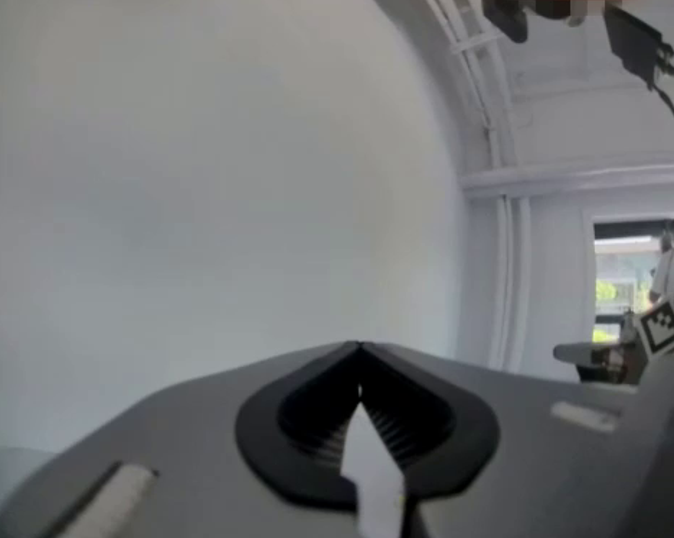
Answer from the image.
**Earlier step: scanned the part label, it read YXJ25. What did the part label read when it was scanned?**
The part label read YXJ25.

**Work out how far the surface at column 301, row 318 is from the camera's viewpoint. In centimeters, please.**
50.5

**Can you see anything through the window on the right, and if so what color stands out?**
Yes, bright green

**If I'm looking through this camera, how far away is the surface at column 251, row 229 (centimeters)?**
40.6

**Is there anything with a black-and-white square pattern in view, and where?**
Yes, there's a black-and-white square marker at the right edge of the view.

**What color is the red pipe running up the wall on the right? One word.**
White

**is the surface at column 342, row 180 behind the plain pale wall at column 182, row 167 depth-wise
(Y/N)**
Y

